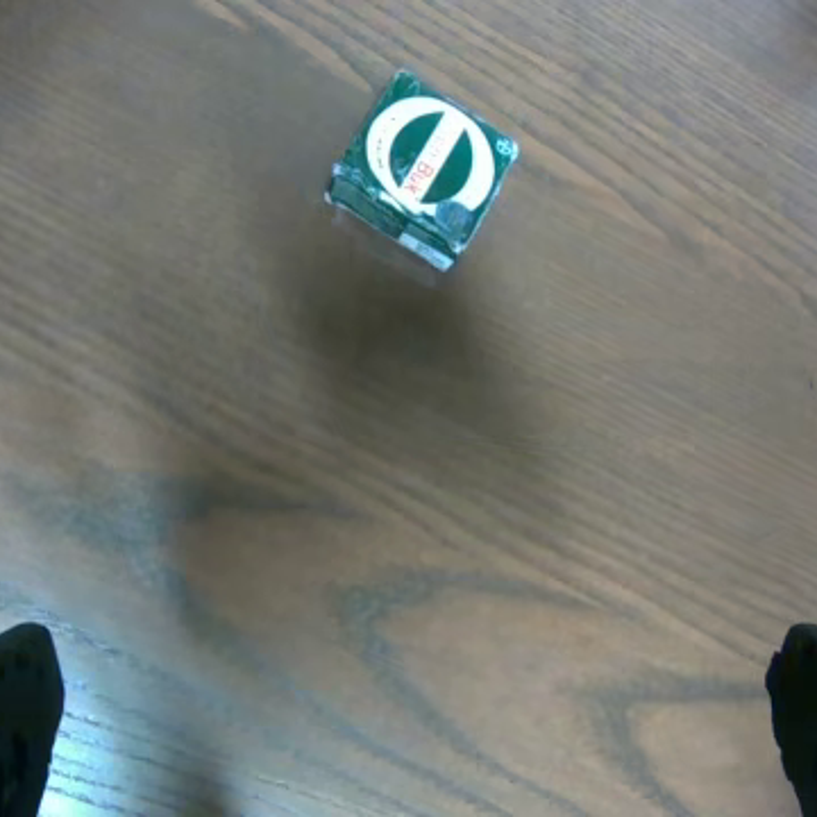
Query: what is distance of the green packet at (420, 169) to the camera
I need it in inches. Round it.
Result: 12 inches, roughly.
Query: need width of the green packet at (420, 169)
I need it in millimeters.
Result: About 62 millimeters across.
